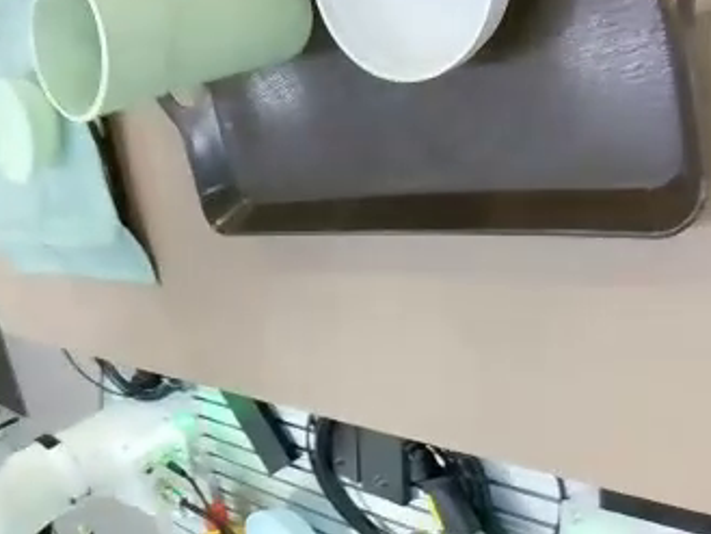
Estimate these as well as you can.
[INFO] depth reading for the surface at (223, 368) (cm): 71.3
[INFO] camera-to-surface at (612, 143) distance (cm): 38.7
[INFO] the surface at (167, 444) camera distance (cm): 108.2
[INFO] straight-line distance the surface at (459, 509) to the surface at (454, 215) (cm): 36.0
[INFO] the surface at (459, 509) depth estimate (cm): 70.6
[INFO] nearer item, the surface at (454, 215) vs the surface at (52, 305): surface at (454, 215)
